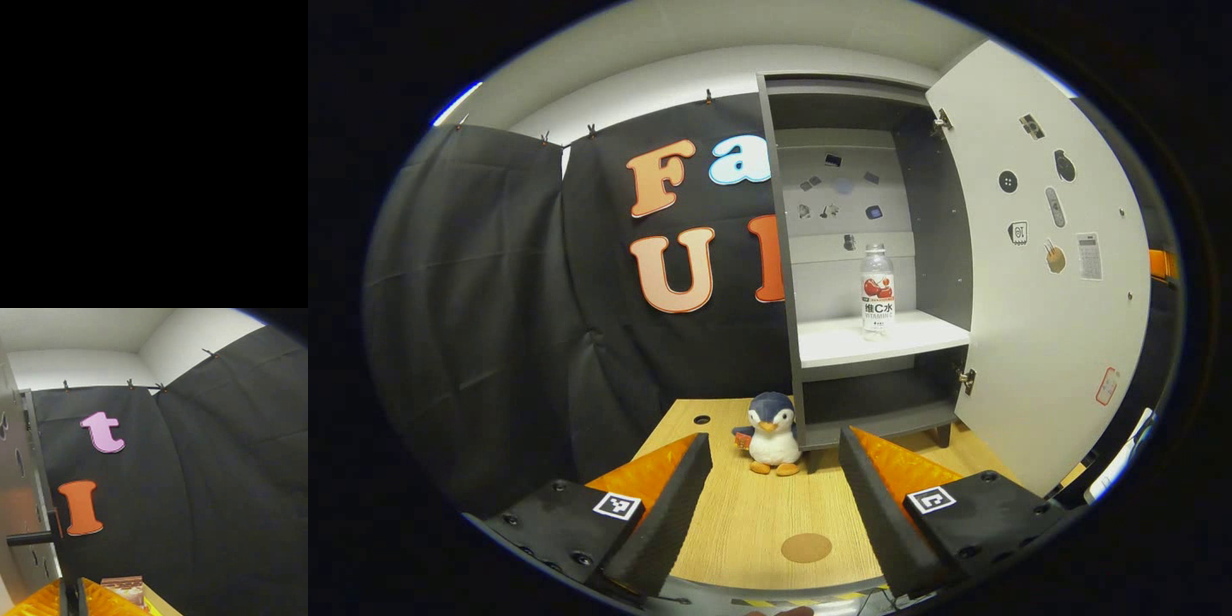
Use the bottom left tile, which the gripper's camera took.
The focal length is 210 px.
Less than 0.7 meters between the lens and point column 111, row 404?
No
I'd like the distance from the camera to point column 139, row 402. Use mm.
It's about 1083 millimeters away.
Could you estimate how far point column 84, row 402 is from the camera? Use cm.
I'd estimate 95 centimeters.
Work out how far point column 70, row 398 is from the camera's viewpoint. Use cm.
I'd say 93 centimeters.
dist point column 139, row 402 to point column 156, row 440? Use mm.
Straight line: 256 millimeters.
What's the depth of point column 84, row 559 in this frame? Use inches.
Point column 84, row 559 sits about 31 inches away.
